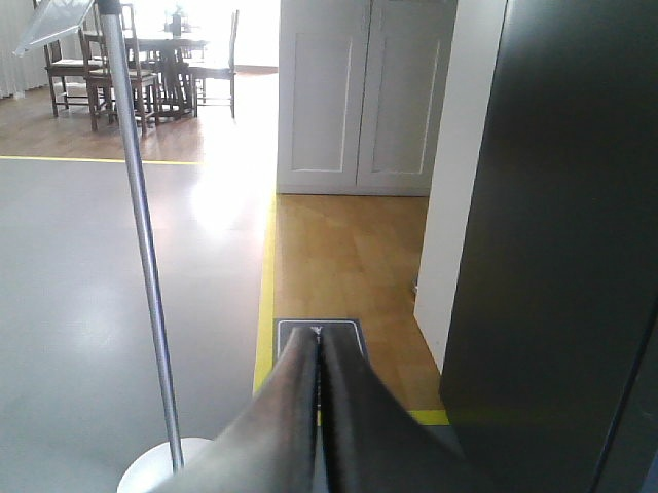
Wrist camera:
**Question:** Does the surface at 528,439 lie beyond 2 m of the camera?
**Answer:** no

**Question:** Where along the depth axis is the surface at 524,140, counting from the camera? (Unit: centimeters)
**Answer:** 97.1 cm

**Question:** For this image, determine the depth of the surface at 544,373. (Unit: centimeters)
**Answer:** 88.4 cm

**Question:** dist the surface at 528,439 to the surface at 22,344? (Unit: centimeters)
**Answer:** 152.4 cm

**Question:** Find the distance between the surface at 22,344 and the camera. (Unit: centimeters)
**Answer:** 165.0 cm

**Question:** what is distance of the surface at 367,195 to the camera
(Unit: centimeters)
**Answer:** 305.5 cm

